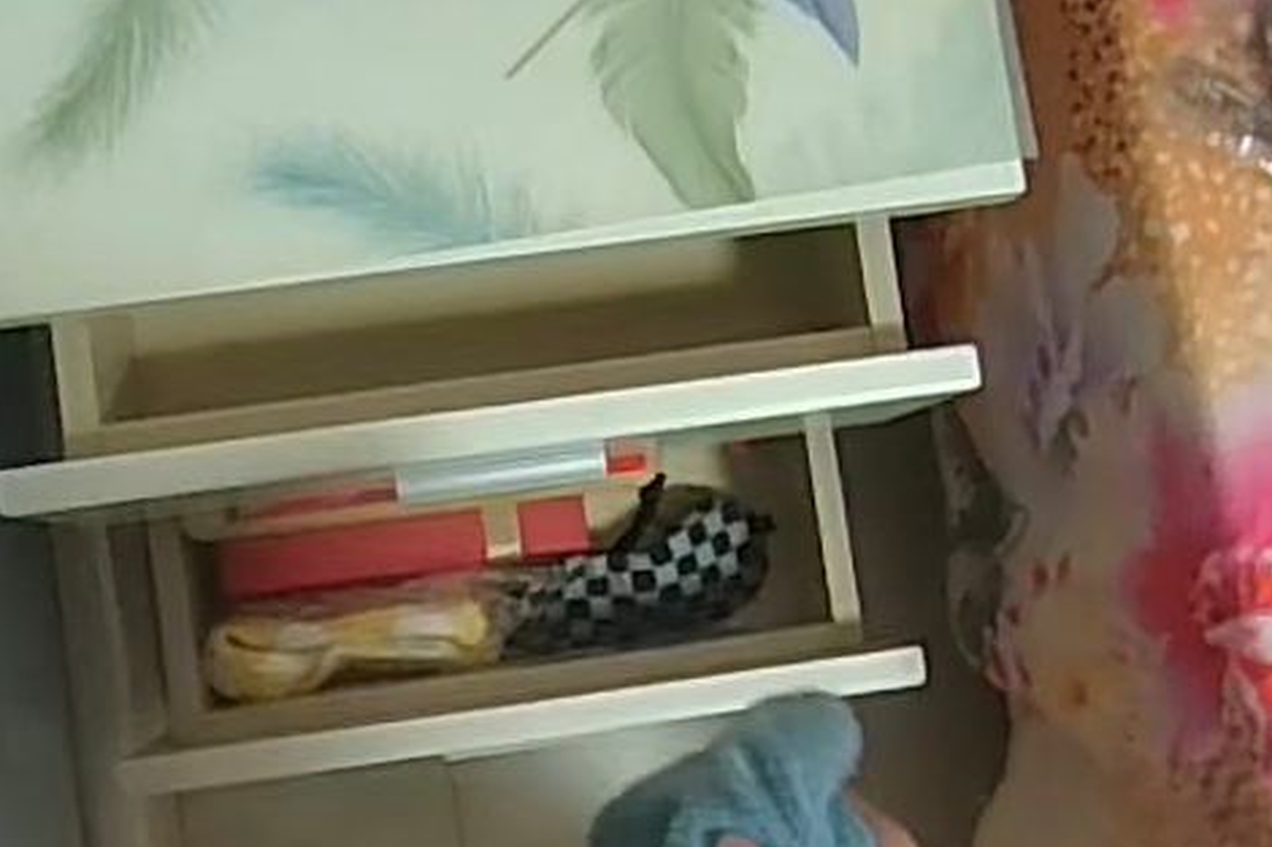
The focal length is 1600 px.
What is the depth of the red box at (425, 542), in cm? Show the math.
Edges: (213, 569), (588, 521)
True size ~ 23.2 cm
Size in the image = sqrt((588 - 213)**2 + (569 - 521)**2) = 378 px
Depth = focal length * true size / size in the image = 1600 * 23.2 / 378 = 98.2 cm
